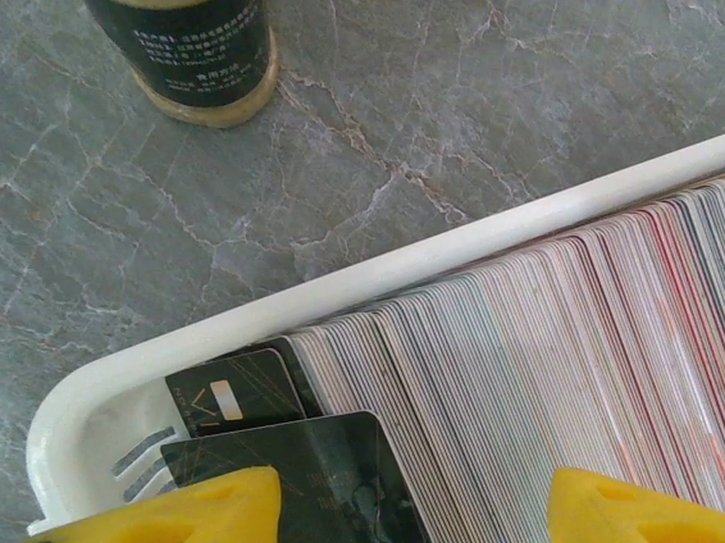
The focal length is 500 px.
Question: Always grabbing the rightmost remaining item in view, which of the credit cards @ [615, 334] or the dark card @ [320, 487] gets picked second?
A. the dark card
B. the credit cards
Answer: A

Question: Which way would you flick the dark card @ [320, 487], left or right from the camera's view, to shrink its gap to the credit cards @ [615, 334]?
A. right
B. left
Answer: A

